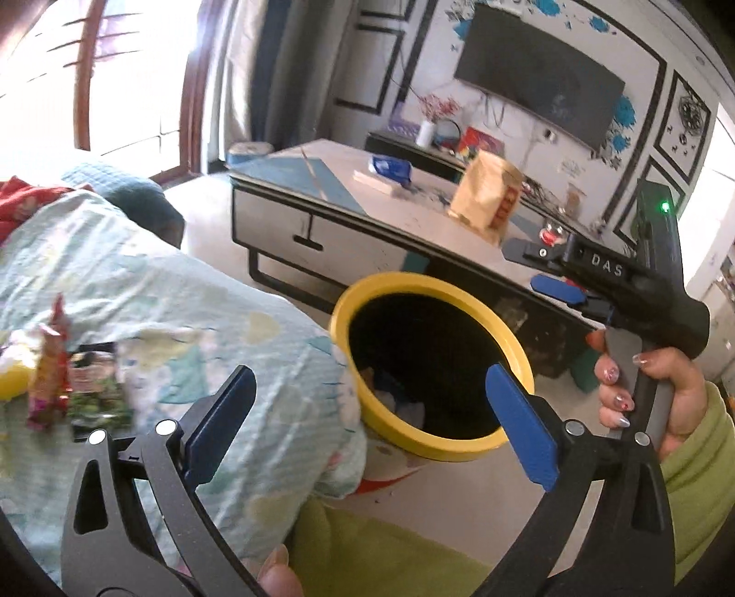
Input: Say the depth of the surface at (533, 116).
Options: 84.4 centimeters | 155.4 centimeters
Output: 155.4 centimeters
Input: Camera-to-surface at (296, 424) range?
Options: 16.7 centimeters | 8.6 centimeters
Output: 16.7 centimeters
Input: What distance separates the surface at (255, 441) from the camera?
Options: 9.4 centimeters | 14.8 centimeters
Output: 14.8 centimeters
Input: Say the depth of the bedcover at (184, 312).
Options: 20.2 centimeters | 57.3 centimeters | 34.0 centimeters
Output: 20.2 centimeters
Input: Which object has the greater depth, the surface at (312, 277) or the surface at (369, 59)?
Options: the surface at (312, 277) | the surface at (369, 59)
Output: the surface at (369, 59)
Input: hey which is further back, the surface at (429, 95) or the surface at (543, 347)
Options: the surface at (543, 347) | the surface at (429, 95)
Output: the surface at (429, 95)
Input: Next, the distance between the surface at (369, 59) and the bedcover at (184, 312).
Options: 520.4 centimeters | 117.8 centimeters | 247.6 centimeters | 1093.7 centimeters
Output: 247.6 centimeters
